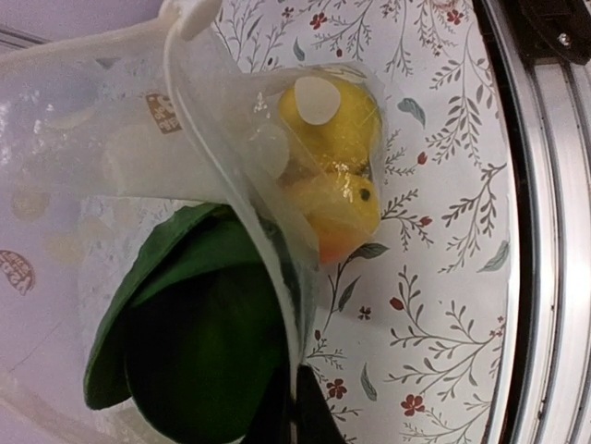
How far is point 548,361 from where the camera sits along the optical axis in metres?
0.143

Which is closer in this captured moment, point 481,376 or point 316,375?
point 481,376

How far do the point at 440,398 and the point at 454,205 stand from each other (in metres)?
0.136

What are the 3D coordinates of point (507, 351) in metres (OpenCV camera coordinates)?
(0.141, 0.087, 0.162)

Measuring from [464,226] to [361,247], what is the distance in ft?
0.250

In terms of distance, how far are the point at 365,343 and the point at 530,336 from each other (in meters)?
0.120

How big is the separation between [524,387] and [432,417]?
70mm

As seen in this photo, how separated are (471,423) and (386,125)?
228 mm

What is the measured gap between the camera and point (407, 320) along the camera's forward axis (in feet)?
0.666

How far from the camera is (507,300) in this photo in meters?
0.166

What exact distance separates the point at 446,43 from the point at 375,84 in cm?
6.8

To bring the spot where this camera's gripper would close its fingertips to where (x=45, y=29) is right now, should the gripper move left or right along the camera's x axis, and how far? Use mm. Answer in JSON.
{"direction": "left", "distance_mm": 512}

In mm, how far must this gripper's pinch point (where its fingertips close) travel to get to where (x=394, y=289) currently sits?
137

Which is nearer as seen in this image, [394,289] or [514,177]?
[514,177]

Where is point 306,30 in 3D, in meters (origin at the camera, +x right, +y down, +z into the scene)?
(0.013, -0.181, 0.269)

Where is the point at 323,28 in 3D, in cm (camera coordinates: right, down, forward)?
(2.9, -17.8, 25.8)

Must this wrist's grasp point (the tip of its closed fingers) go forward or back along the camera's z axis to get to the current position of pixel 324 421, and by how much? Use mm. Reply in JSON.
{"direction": "back", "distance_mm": 32}

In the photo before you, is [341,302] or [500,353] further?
[341,302]

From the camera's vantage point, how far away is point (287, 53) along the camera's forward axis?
0.280 m

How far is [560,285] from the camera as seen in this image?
14.7 centimetres

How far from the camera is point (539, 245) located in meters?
0.157

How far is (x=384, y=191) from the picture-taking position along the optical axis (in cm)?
22.0

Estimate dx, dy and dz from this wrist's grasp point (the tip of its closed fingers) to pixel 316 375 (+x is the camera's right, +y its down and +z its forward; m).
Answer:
(0.019, 0.077, 0.144)

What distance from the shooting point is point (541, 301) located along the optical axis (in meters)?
0.153

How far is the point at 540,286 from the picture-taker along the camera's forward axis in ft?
0.507
